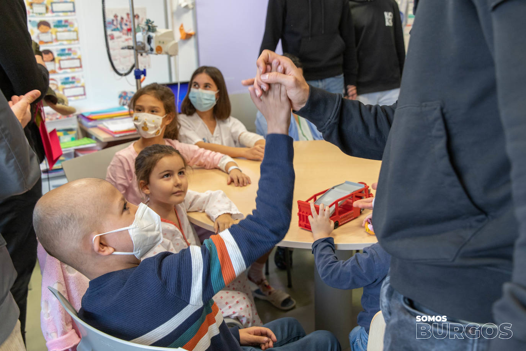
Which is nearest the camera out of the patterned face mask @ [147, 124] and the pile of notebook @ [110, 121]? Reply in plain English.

Weighing the patterned face mask @ [147, 124] against the pile of notebook @ [110, 121] for camera distance, the nearer is the patterned face mask.

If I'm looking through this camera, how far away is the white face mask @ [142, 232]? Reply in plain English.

The camera sees the white face mask @ [142, 232] at a depth of 1.42 metres.

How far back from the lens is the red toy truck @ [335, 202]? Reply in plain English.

The distance between the lens and the red toy truck @ [335, 202] is 1.74 metres.

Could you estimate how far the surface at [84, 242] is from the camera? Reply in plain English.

The depth of the surface at [84, 242] is 1.38 metres.

